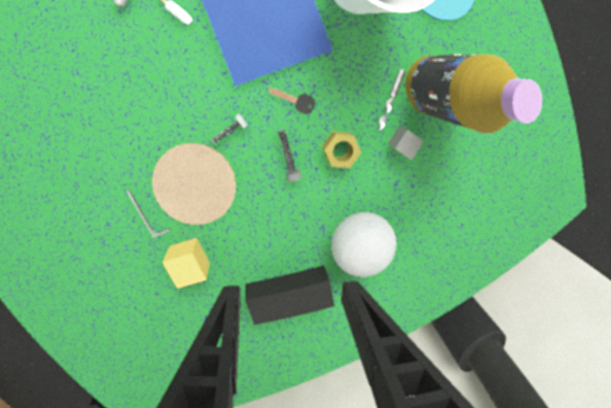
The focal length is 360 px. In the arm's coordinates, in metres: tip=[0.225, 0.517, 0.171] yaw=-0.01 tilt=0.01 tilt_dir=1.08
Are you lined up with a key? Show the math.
Key: pixel (299, 100)
Where the gripper would land: (266, 136)
Gap right in the image ≈ 0.033 m
Gap up in the image ≈ 0.035 m
Image right, in the arm's axes = (cos(yaw), sin(yaw)) = (cos(-0.01), sin(-0.01)) = (1.000, -0.010)
Image up, in the arm's axes = (-sin(yaw), cos(yaw)) = (0.010, 1.000)
Move = gap right × image right + gap up × image up = 0.033 × (1.000, -0.010) + 0.035 × (0.010, 1.000) = (0.033, 0.035) m
Target = tip + move = (0.225, 0.517) + (0.033, 0.035) = (0.258, 0.552) m
Length of the move = √(0.033² + 0.035²) = 0.048 m
Lined up (within 0.02 m)? 0.048 ≥ 0.02, so no
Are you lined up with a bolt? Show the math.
Bolt: pixel (288, 158)
Where the gripper would land: (266, 136)
Gap right in the image ≈ 0.021 m
Gap up in the image ≈ -0.021 m
Image right, in the arm's axes = (cos(yaw), sin(yaw)) = (cos(-0.01), sin(-0.01)) = (1.000, -0.010)
Image up, in the arm's axes = (-sin(yaw), cos(yaw)) = (0.010, 1.000)
Move = gap right × image right + gap up × image up = 0.021 × (1.000, -0.010) + (-0.021) × (0.010, 1.000) = (0.021, -0.021) m
Target = tip + move = (0.225, 0.517) + (0.021, -0.021) = (0.246, 0.496) m
Length of the move = √(0.021² + (-0.021)²) = 0.030 m
Lined up (within 0.02 m)? 0.030 ≥ 0.02, so no
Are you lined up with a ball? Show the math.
Ball: pixel (363, 244)
Where the gripper would land: (266, 136)
Gap right in the image ≈ 0.088 m
Gap up in the image ≈ -0.092 m
Image right, in the arm's axes = (cos(yaw), sin(yaw)) = (cos(-0.01), sin(-0.01)) = (1.000, -0.010)
Image up, in the arm's axes = (-sin(yaw), cos(yaw)) = (0.010, 1.000)
Move = gap right × image right + gap up × image up = 0.088 × (1.000, -0.010) + (-0.092) × (0.010, 1.000) = (0.087, -0.093) m
Target = tip + move = (0.225, 0.517) + (0.087, -0.093) = (0.312, 0.424) m
Length of the move = √(0.087² + (-0.093)²) = 0.127 m
Lined up (within 0.02 m)? 0.127 ≥ 0.02, so no
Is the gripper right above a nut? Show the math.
Nut: pixel (347, 156)
Where the gripper would land: (266, 136)
Gap right in the image ≈ 0.081 m
Gap up in the image ≈ -0.020 m
Image right, in the arm's axes = (cos(yaw), sin(yaw)) = (cos(-0.01), sin(-0.01)) = (1.000, -0.010)
Image up, in the arm's axes = (-sin(yaw), cos(yaw)) = (0.010, 1.000)
Move = gap right × image right + gap up × image up = 0.081 × (1.000, -0.010) + (-0.020) × (0.010, 1.000) = (0.081, -0.021) m
Target = tip + move = (0.225, 0.517) + (0.081, -0.021) = (0.306, 0.496) m
Length of the move = √(0.081² + (-0.021)²) = 0.084 m
Lined up (within 0.02 m)? 0.084 ≥ 0.02, so no
